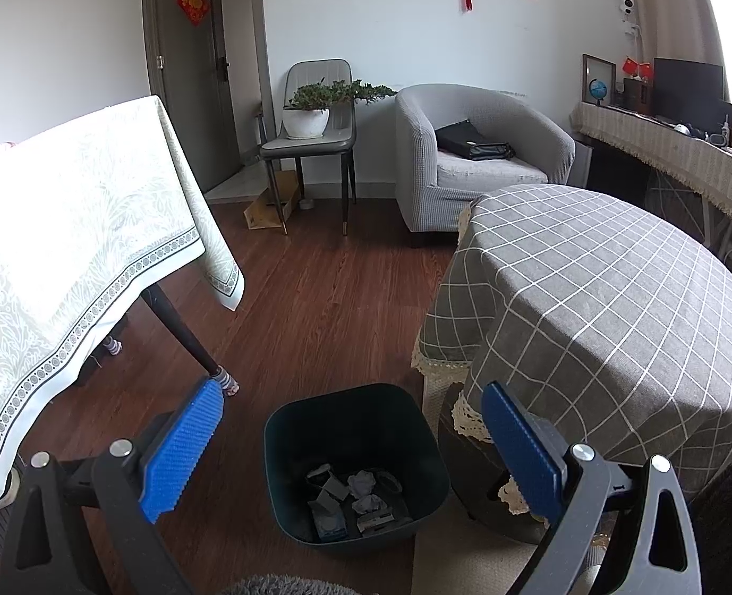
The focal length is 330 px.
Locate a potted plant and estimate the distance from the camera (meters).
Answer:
[310,112], 1.246 meters

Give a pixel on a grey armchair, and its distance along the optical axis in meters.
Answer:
(491, 171), 1.097 meters

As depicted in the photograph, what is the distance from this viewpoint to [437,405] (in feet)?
2.382

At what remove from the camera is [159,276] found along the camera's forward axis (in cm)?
43.7

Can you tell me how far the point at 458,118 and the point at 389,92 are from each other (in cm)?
36.8

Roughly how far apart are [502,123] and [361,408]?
145.5cm

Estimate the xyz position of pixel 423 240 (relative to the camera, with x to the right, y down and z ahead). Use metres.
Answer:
(0.253, -0.248, 1.398)

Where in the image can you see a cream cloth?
(50,266)

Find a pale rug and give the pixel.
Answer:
[468, 575]

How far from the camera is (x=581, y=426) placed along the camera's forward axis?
0.206 m

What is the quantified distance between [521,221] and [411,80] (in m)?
1.462

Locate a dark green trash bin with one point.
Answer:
(357, 463)

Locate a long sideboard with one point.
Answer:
[670,160]

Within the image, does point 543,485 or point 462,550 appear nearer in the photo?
point 543,485

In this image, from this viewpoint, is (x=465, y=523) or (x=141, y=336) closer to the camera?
(x=465, y=523)

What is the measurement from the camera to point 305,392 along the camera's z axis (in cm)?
80.5

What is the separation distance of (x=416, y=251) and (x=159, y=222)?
105.5cm

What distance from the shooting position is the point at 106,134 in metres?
0.288

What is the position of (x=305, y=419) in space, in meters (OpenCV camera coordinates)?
(-0.093, 0.191, 0.477)

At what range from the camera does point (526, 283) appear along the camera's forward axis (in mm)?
266

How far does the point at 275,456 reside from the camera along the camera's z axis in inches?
16.59

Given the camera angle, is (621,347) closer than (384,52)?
Yes

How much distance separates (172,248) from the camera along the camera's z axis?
44.6 cm
